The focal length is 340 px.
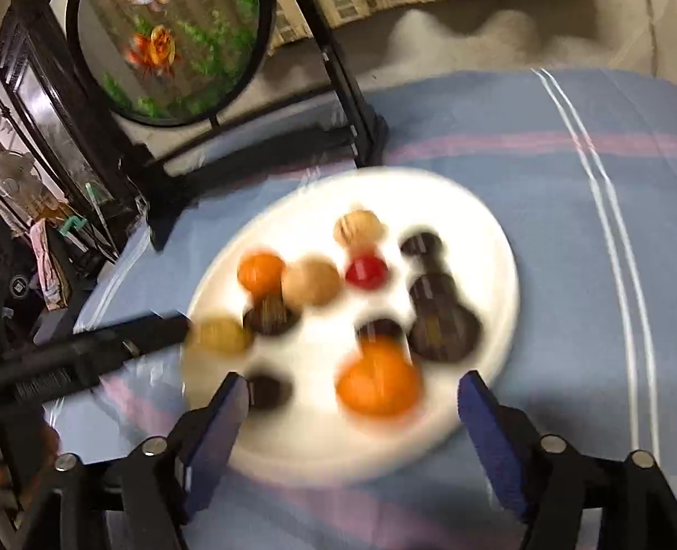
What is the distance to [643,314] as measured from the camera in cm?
14.2

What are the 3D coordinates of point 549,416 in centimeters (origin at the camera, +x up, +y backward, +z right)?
(-7.5, -14.6, 11.2)

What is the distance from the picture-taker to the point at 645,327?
0.138 meters

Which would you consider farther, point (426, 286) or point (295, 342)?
point (295, 342)

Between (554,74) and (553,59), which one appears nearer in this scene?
(554,74)

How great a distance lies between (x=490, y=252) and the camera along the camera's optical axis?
7.88 inches

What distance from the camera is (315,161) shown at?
0.424 m

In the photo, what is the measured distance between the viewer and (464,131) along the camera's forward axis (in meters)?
0.321

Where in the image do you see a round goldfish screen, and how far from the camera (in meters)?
(171, 31), 0.274 meters

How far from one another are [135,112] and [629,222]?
1.805ft

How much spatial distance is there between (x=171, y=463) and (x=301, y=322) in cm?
19.3

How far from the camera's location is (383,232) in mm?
272

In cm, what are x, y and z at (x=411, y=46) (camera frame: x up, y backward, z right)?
(63.4, -77.2, 19.0)

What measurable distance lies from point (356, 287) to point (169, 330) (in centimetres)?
12.6

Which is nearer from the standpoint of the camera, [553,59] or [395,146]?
[395,146]

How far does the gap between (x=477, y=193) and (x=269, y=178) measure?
28.0cm

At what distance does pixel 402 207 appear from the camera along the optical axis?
27.3 centimetres

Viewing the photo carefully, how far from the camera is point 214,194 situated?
490mm
